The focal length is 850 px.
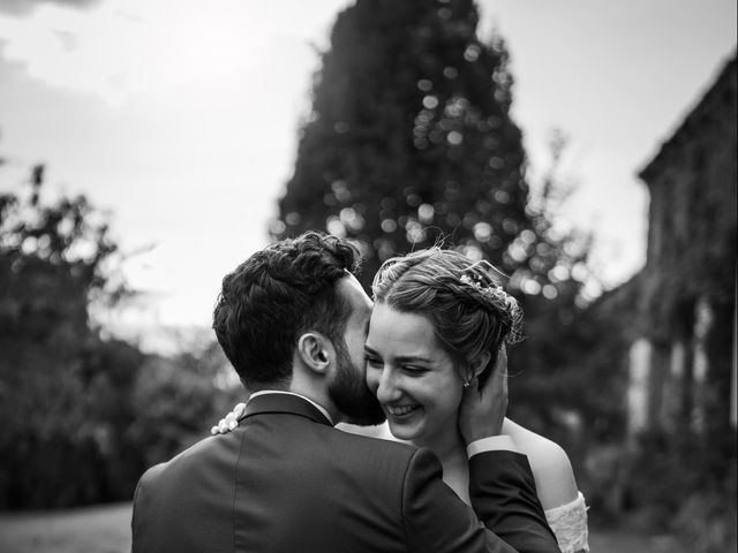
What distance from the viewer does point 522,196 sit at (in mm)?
12414

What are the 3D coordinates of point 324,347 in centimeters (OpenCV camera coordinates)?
(-12, 20, 237)

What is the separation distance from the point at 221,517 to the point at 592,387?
11533 mm

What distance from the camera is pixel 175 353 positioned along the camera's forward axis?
19.6 metres

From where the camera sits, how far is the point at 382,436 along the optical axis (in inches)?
126

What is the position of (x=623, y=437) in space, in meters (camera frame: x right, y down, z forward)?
(4.58, 2.90, 15.33)

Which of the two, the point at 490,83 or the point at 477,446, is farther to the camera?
the point at 490,83

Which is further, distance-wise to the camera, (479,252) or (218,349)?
(218,349)

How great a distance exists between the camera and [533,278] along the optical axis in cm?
1208

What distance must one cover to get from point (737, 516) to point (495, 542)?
7.71m

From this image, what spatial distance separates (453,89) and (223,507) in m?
12.0

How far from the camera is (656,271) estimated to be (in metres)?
15.6

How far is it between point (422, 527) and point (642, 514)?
1219 centimetres

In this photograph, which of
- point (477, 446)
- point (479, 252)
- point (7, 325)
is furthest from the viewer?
point (479, 252)

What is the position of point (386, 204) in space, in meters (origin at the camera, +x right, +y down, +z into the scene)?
(0.27, -1.10, 12.96)

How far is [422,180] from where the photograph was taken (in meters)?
13.0

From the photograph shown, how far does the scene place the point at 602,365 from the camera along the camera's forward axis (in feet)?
42.7

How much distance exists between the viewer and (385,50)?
1391 cm

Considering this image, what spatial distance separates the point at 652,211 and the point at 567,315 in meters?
7.94

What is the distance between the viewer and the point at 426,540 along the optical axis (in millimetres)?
2023

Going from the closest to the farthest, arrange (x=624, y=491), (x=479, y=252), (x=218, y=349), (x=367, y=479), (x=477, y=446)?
(x=367, y=479), (x=477, y=446), (x=479, y=252), (x=624, y=491), (x=218, y=349)

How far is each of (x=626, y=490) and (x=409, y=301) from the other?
12.9 m

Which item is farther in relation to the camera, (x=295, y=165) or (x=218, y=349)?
(x=218, y=349)
